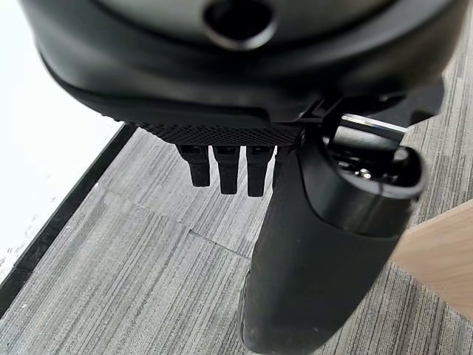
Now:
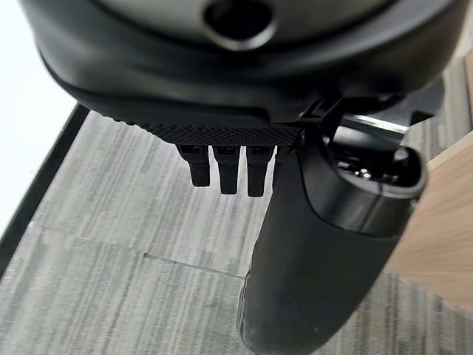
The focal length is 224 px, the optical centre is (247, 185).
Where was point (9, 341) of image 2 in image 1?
[57, 284]
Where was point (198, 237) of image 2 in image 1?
[240, 224]
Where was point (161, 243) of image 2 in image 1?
[205, 223]
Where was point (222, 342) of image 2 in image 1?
hidden
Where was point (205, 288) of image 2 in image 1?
[240, 273]
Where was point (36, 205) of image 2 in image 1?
[104, 169]
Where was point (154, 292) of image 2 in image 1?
[193, 267]
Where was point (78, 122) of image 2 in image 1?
hidden
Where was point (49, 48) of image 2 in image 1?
on the gripper
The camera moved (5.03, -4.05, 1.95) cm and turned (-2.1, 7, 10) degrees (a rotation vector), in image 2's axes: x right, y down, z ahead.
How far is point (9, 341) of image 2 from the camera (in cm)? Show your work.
Same point in image 1: (57, 284)
Lens distortion: too large to triangulate
Depth ≈ 47.4 cm
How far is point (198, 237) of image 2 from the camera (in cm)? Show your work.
Same point in image 1: (240, 224)
Lens distortion: small
Without the rotation = (240, 224) rotated by (2.1, -7, -10) degrees = (219, 219)
Parallax in x = 219 - 198 = 21 px
Pixels from centre = 219 - 247 = -28 px
Depth = (focal length * move right - pixels from centre * move ahead) / parallax = (224 * 5.03 - (-28) * 1.95) / 21 = (1126.72 - (-54.6)) / 21 = 1181.32 / 21 = 56.3 cm
